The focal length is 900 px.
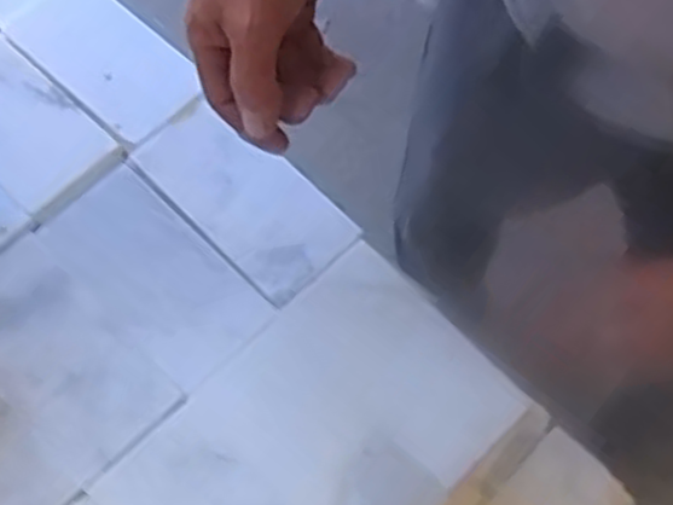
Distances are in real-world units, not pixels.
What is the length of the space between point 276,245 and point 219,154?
76 millimetres

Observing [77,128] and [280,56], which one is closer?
[280,56]

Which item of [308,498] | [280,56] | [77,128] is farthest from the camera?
[77,128]

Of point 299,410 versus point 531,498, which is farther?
point 531,498

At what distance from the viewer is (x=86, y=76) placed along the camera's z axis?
0.642 metres

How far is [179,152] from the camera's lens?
60.6cm

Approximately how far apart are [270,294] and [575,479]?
29.2cm

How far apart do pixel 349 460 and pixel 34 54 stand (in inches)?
14.62

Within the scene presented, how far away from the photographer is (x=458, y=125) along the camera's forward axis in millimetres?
652

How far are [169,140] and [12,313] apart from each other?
0.497 ft

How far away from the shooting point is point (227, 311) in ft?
1.852

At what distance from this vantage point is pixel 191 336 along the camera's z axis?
55.8 centimetres

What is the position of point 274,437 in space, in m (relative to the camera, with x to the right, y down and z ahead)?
(-0.036, 0.110, 0.533)

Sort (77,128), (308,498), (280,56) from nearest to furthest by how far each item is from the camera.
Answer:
(280,56)
(308,498)
(77,128)

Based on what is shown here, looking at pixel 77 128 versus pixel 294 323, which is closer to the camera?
pixel 294 323

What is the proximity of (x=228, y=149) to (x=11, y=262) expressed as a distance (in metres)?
0.156

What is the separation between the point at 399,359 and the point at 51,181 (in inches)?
10.25

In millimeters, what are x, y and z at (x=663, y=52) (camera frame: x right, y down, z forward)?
(143, -88, 388)

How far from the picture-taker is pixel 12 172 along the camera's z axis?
1.990 ft

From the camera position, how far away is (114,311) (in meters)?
0.563

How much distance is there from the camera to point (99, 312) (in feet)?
1.848

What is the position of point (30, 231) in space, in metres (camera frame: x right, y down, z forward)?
(-0.197, -0.014, 0.587)

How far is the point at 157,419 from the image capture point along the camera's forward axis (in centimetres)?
53.8
